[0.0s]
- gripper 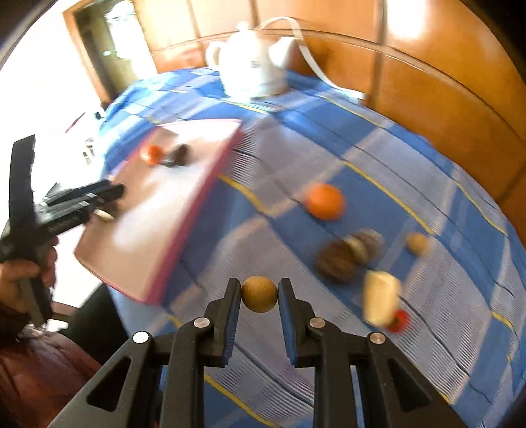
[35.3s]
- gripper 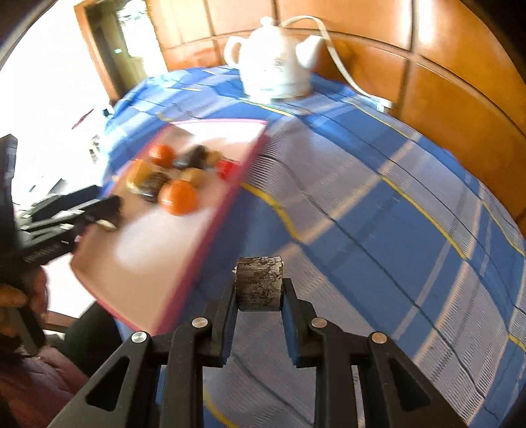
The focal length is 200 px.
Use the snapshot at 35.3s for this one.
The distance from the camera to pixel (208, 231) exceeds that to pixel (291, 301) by 9 centimetres.
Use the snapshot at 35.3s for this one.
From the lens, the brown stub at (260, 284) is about 11 centimetres away.
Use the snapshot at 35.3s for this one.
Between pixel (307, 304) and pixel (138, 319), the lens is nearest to pixel (307, 304).
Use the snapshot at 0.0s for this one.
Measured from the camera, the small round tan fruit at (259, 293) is 12 centimetres away.
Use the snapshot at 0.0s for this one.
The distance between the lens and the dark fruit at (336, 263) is 18 centimetres.
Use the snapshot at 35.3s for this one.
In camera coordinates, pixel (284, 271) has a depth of 18 centimetres.
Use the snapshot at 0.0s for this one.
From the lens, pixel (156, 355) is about 6 centimetres away.
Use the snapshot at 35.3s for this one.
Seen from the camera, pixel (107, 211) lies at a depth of 14 centimetres.
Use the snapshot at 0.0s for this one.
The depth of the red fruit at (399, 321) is 14 centimetres.
